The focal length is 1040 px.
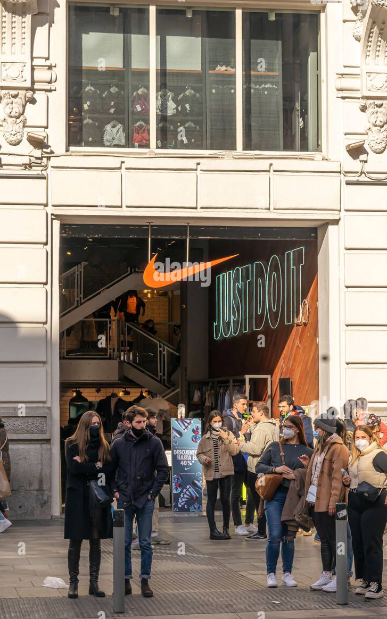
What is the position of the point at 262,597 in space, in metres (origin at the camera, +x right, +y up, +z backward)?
(0.67, -2.80, -10.10)

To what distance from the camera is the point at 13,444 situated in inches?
649

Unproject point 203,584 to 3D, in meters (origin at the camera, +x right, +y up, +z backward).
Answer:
(0.11, -2.88, -10.89)

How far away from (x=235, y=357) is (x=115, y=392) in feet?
21.6

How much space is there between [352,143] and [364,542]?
8.75 metres

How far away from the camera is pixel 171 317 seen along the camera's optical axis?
29937 millimetres

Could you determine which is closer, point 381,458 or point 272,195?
point 381,458

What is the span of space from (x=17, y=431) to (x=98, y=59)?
20.9ft

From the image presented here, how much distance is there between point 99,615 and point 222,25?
11580 millimetres

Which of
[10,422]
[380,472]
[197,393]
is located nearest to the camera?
[380,472]

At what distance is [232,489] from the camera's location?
50.0 feet

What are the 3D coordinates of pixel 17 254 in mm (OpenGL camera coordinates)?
(-2834, 880, -16679)

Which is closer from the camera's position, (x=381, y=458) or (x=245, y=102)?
(x=381, y=458)

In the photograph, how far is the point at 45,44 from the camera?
1697 cm

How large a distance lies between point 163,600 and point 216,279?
46.8 ft

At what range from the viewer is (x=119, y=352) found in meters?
28.0

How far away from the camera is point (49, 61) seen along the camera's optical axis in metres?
17.0

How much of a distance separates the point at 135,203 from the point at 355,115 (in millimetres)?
4051

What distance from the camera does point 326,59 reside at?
17789 mm

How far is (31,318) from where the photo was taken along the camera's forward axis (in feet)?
54.6

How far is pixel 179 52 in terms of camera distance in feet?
58.0

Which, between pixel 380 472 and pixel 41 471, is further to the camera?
pixel 41 471

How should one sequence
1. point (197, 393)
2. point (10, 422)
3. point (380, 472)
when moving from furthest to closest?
point (197, 393)
point (10, 422)
point (380, 472)
